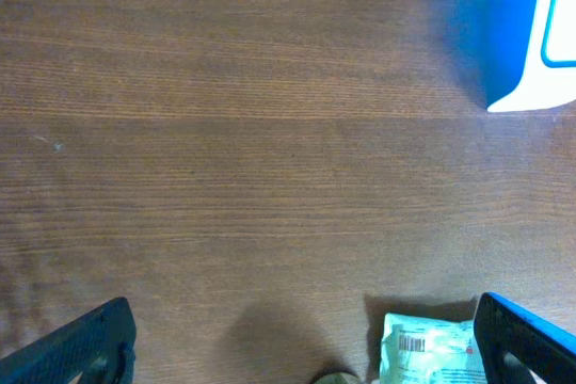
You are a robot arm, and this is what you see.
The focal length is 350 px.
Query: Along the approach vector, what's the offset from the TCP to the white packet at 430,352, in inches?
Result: 5.6 inches
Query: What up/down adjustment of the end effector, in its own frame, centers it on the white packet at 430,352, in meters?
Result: down by 0.189 meters
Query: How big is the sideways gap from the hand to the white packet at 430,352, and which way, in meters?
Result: right by 0.110 meters
